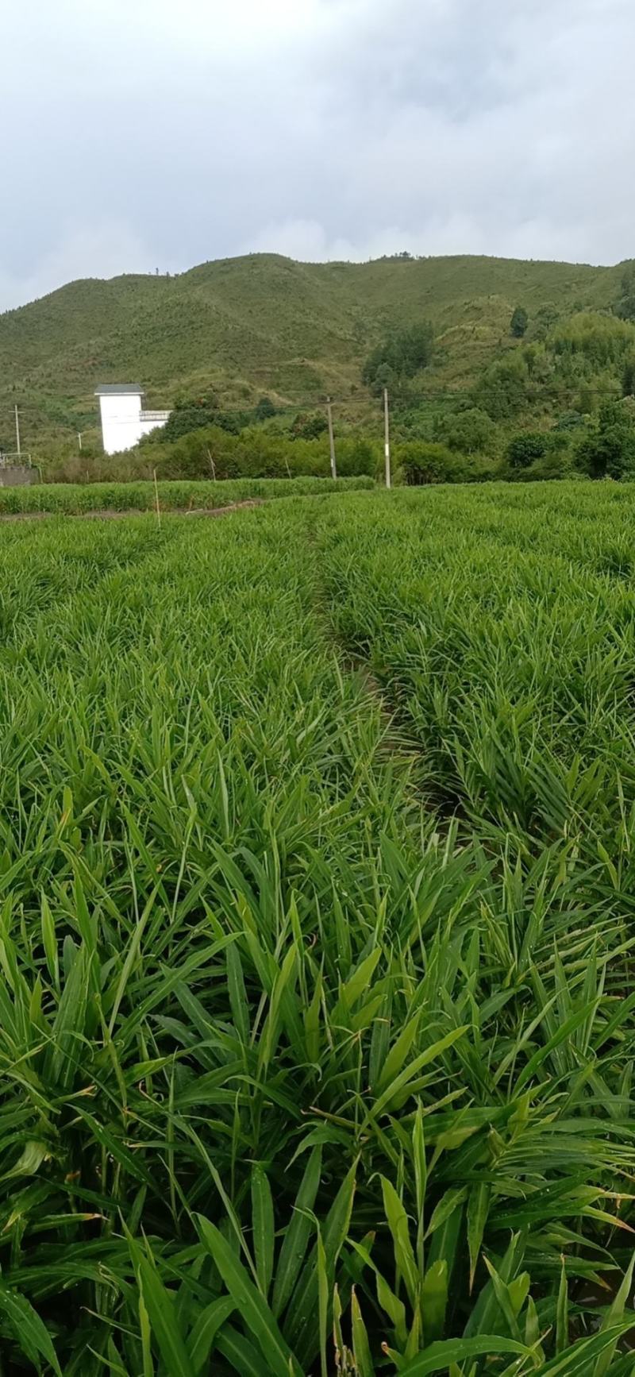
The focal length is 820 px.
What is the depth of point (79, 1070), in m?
0.922
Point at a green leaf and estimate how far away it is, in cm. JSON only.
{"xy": [296, 1234], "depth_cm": 88.4}
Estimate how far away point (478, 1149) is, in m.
0.900
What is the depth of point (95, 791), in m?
1.131
